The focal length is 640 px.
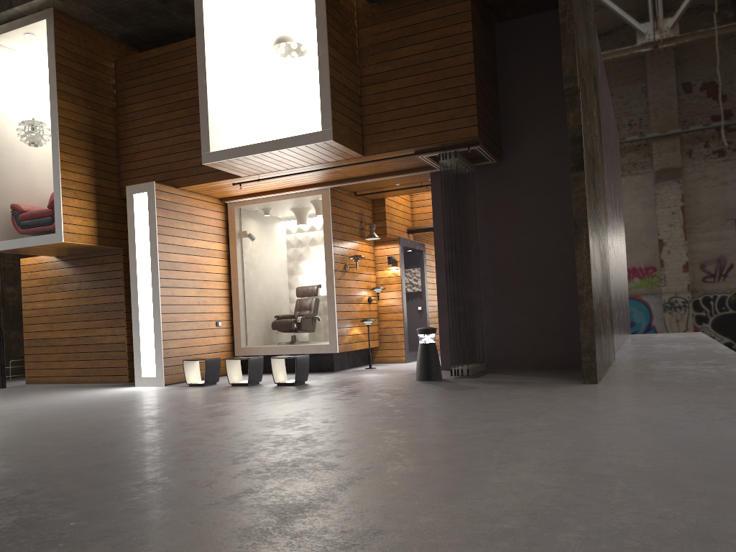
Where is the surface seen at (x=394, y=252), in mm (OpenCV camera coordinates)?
(496, -1017, 11727)

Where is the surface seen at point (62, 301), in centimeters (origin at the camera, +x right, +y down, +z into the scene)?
(-532, -11, 1108)

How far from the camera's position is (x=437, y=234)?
974 cm

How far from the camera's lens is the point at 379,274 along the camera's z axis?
11.9 meters

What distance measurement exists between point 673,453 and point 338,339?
7.16m

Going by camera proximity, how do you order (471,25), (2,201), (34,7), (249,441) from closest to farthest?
(249,441) → (471,25) → (34,7) → (2,201)

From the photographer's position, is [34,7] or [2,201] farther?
[2,201]

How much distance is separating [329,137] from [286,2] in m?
3.07

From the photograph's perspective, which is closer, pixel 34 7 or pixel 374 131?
pixel 374 131

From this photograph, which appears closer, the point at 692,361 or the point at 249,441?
the point at 249,441

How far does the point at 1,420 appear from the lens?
21.5 ft

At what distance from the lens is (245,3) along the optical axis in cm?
950

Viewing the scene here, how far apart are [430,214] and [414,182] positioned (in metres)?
2.45

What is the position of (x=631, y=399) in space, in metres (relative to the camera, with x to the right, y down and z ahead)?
(2.34, 0.81, 5.66)

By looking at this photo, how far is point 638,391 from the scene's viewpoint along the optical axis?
20.2 ft

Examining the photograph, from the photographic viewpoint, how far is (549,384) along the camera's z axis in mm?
7078

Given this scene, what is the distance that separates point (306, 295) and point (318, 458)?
820 centimetres

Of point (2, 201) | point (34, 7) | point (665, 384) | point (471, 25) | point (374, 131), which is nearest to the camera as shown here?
point (665, 384)

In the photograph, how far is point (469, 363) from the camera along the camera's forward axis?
8.42 metres

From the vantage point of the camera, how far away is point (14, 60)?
10.5m

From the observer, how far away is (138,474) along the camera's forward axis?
3722mm

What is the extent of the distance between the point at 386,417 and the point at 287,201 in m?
6.36

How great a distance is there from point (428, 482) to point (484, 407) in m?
2.53
